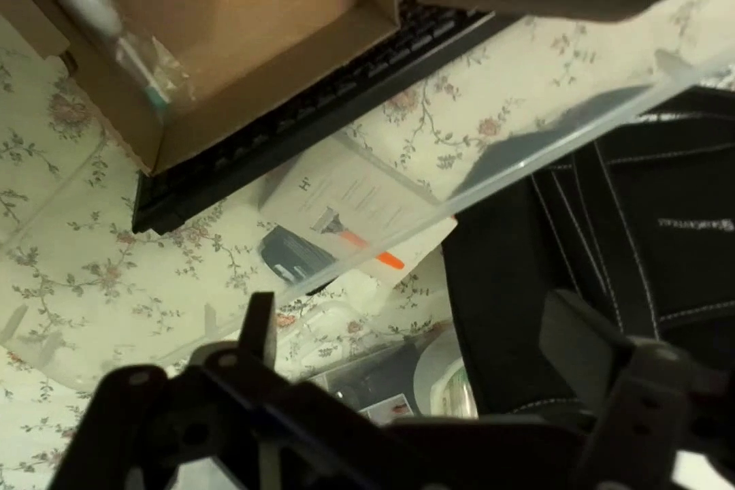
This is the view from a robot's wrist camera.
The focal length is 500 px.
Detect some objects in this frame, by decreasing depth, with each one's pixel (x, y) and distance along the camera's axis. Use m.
- white tape roll: [442, 388]; 0.664 m
- cardboard box: [335, 196]; 0.578 m
- black keyboard: [428, 38]; 0.388 m

